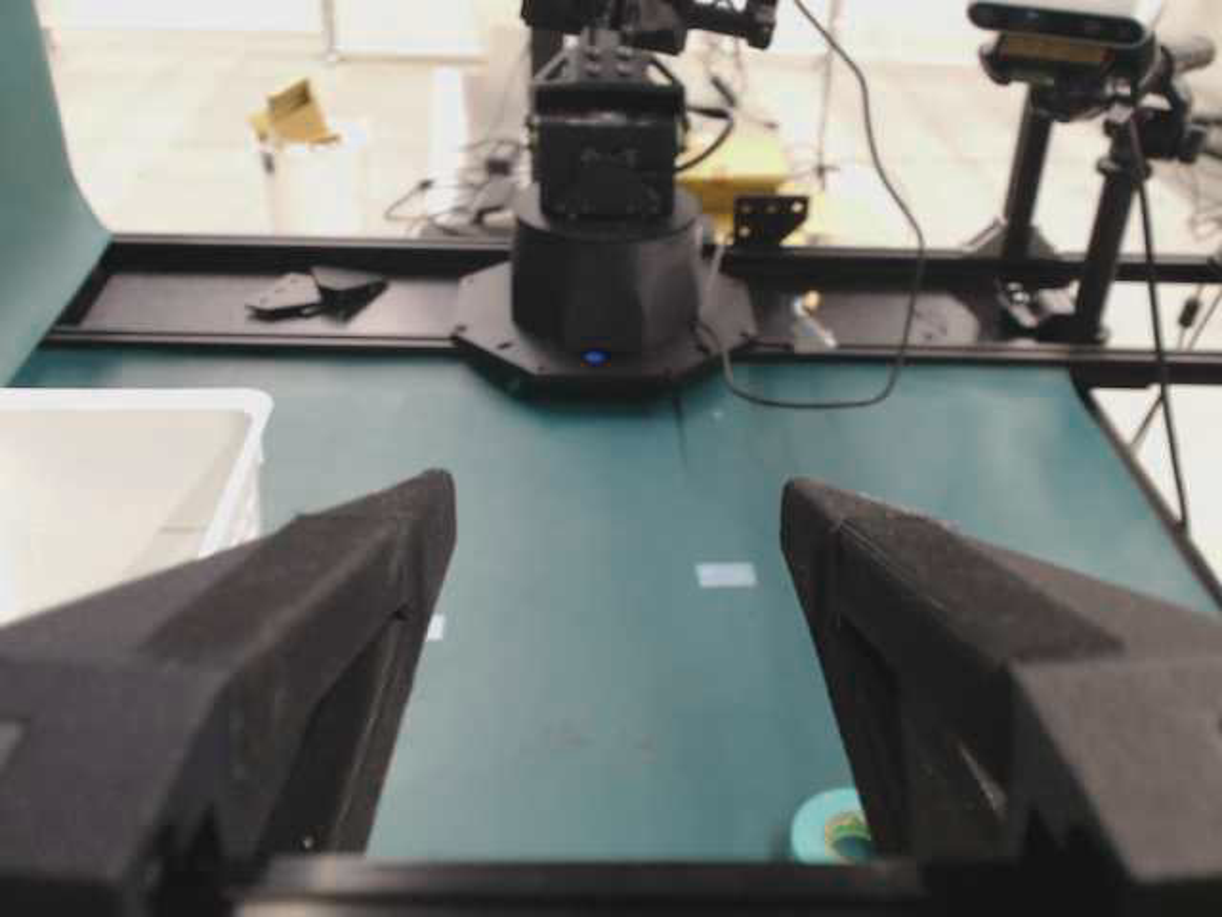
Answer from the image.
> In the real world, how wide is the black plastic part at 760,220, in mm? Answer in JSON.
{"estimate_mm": 61}
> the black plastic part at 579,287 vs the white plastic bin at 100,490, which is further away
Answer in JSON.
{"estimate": "black plastic part"}
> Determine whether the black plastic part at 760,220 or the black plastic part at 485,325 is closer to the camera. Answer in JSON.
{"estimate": "black plastic part at 485,325"}
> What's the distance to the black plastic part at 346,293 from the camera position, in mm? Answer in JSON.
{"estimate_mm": 943}
